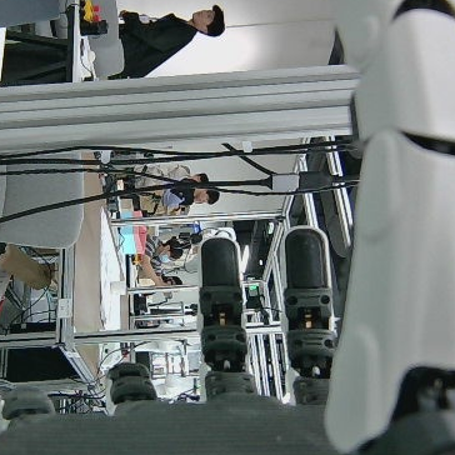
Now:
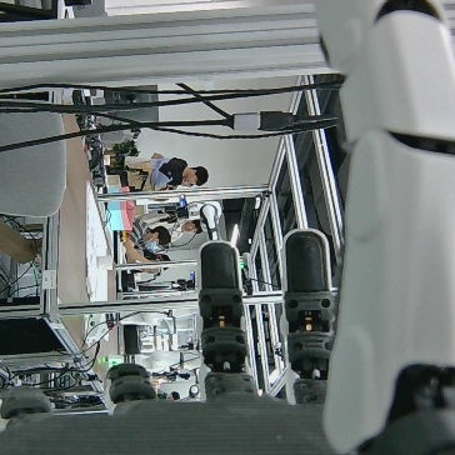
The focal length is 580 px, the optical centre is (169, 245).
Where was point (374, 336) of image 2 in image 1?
on the gripper
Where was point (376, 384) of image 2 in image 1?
on the gripper
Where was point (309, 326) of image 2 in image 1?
on the gripper
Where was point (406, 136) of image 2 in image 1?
on the gripper
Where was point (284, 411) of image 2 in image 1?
on the gripper
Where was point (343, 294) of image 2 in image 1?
on the gripper
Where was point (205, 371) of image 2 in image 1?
on the gripper
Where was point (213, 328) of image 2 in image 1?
on the gripper
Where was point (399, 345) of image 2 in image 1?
on the gripper
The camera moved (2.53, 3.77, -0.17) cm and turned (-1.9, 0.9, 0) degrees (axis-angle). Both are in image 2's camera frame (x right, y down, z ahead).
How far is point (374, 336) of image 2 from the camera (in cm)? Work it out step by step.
Same point in image 1: it moves with the camera, so can't triangulate
Estimated depth ≈ 7.6 cm
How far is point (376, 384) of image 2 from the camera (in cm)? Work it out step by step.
Same point in image 1: it moves with the camera, so can't triangulate
Estimated depth ≈ 7.5 cm
